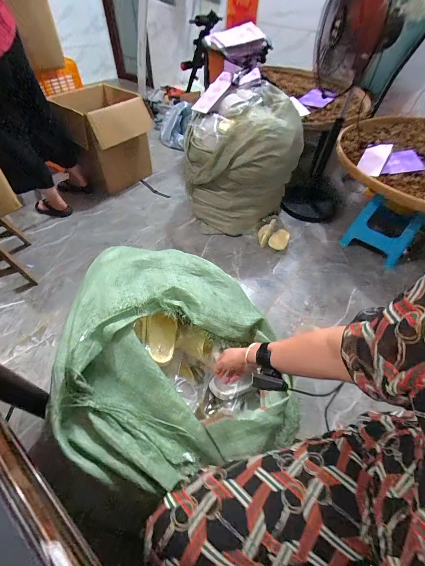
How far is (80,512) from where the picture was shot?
2.034 feet

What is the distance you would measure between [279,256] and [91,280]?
106.8 centimetres

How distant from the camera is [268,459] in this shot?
0.403 metres

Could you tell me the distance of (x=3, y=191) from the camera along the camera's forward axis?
3.124 ft

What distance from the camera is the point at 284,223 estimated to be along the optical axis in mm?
1574

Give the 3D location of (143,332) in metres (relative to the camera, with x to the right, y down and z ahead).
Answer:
(-0.216, 0.154, 0.785)

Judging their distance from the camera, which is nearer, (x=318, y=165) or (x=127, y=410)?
(x=127, y=410)

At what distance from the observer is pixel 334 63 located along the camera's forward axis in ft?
4.271

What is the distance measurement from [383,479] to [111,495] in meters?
0.692

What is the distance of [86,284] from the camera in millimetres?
743

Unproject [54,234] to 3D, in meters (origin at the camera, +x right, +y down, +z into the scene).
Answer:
(-0.990, -0.305, 1.568)

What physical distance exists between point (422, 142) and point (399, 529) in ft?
6.757

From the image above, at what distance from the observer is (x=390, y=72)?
1.730 m

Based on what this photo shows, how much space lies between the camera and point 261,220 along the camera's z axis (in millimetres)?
1540

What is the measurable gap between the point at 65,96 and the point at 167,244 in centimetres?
137.7

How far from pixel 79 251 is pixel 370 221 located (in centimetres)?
177.9

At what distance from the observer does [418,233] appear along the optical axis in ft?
4.622

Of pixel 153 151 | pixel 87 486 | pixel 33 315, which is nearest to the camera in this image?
pixel 87 486

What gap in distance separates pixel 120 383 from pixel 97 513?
321 millimetres

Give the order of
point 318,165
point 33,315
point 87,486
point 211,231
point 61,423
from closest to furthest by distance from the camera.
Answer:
point 61,423 → point 87,486 → point 33,315 → point 211,231 → point 318,165

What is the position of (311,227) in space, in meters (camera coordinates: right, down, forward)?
(0.659, -0.365, 1.658)

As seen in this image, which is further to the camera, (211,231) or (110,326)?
(211,231)

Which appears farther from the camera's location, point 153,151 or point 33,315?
point 153,151
